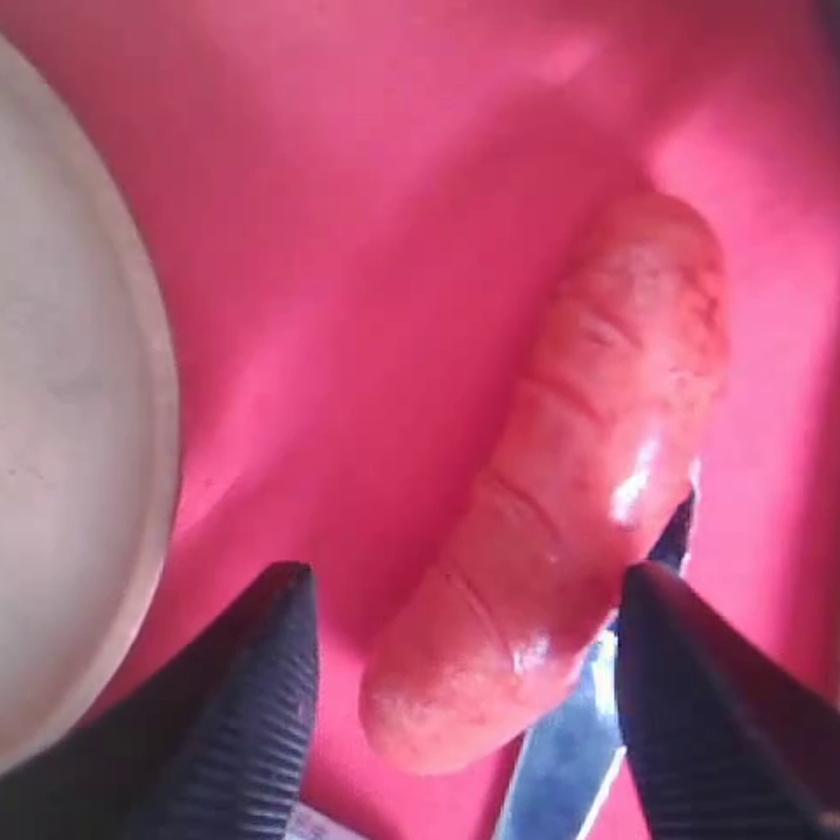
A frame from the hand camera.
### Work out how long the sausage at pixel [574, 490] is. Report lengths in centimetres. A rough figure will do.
It measures roughly 9 centimetres.

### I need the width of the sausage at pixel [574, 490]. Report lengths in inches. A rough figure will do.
Probably around 1 inch.

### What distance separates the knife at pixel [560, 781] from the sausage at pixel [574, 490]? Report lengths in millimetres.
That's roughly 61 millimetres.

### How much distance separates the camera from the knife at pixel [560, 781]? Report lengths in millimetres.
The depth is 149 millimetres.

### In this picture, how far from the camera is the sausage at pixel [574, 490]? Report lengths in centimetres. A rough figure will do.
Its depth is about 12 centimetres.

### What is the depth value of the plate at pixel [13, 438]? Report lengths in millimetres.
Roughly 144 millimetres from the viewpoint.

